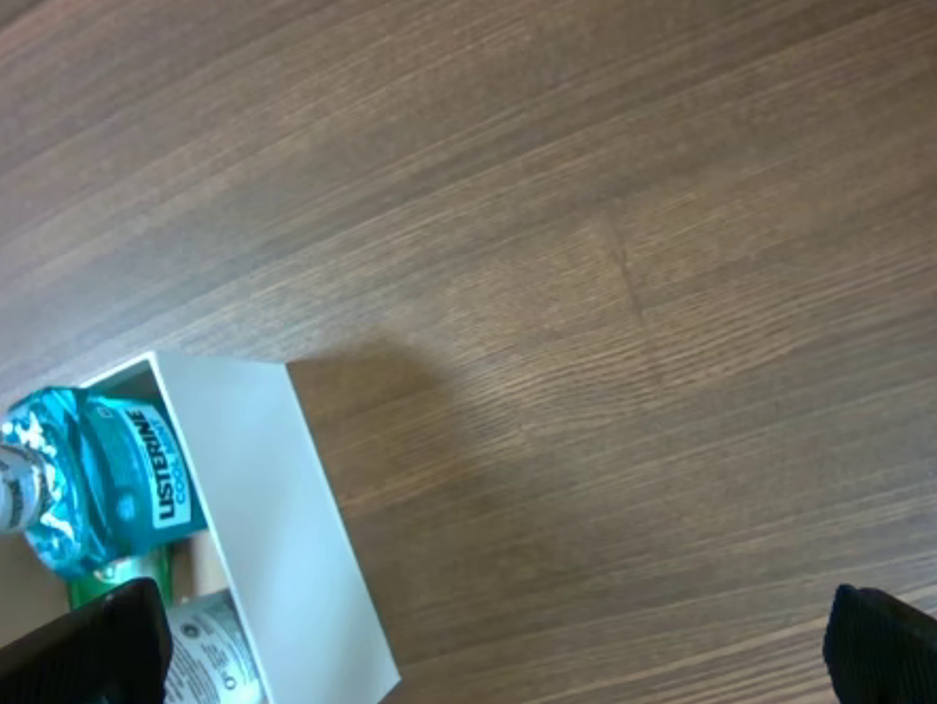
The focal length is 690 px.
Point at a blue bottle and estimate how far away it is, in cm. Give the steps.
Pixel: (81, 482)
Endpoints: (9, 409), (73, 577)
Apparent size = √((73 − 9)² + (577 − 409)²) = 180 px
Actual size ≈ 7.0 cm
Distance = focal length × actual size ÷ apparent size = 690 × 7.0 ÷ 180 = 26.8 cm
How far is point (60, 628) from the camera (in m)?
0.075
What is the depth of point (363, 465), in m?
0.374
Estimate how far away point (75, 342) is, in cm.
42.3
